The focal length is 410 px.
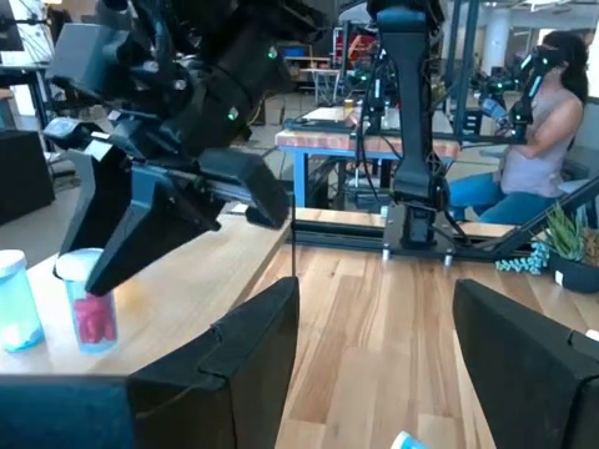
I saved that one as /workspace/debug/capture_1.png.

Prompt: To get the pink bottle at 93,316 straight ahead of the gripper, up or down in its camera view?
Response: down

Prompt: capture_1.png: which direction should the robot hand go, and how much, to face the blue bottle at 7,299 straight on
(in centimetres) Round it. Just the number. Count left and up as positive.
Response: [22, -7]

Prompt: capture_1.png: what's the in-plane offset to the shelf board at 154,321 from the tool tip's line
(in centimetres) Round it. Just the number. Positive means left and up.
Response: [15, -11]

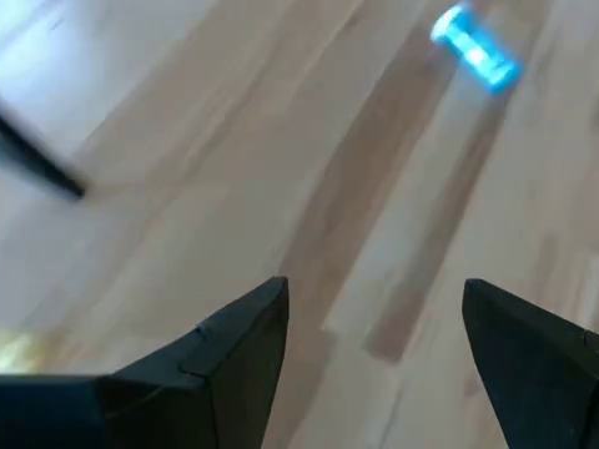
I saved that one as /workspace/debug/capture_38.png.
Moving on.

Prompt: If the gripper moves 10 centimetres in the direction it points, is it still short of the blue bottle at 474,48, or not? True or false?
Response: True

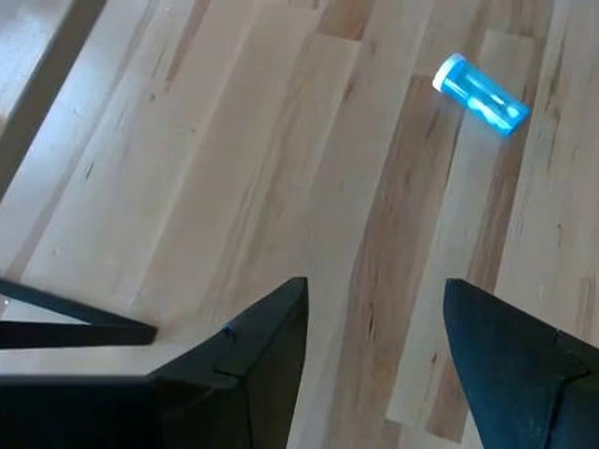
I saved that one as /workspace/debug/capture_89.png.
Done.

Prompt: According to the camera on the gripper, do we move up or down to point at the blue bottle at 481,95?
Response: up

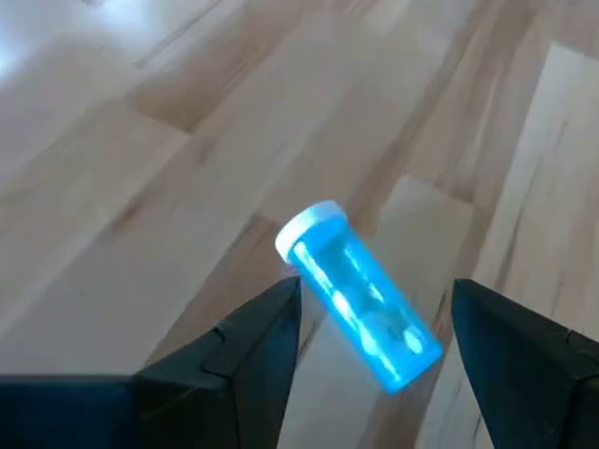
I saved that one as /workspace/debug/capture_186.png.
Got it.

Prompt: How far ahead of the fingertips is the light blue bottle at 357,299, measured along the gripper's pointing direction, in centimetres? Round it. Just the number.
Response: 2

